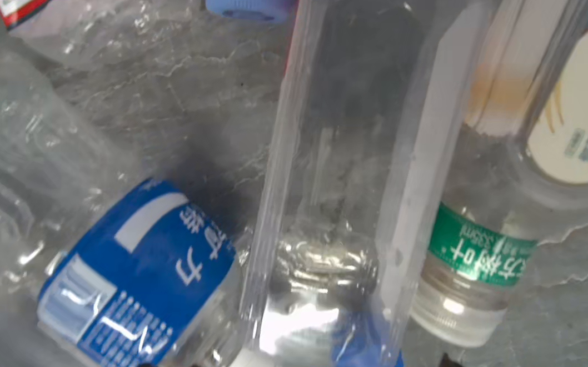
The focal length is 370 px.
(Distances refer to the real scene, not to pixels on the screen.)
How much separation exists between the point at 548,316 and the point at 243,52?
0.617 ft

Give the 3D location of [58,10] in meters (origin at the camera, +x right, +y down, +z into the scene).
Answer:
(-0.085, -0.059, 0.134)

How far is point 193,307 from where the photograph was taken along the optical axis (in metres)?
0.133

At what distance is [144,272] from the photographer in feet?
0.422

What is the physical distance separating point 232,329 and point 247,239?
0.043m

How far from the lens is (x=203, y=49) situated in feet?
0.547

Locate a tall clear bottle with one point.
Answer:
(359, 126)

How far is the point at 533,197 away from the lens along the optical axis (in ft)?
0.403

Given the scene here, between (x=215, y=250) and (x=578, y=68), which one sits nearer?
(x=578, y=68)

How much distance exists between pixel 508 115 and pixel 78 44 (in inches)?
6.42

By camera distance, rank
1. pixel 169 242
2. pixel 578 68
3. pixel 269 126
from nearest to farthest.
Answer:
pixel 578 68 → pixel 169 242 → pixel 269 126

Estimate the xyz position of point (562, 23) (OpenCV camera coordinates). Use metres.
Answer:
(0.081, -0.045, 0.112)

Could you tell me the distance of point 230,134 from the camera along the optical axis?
17.4 centimetres

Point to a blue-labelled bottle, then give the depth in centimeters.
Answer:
(129, 271), 12.7 centimeters

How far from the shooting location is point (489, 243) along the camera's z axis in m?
0.136

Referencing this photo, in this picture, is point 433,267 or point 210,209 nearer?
point 433,267

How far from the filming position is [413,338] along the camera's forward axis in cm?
19.0

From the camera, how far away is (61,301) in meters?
0.129
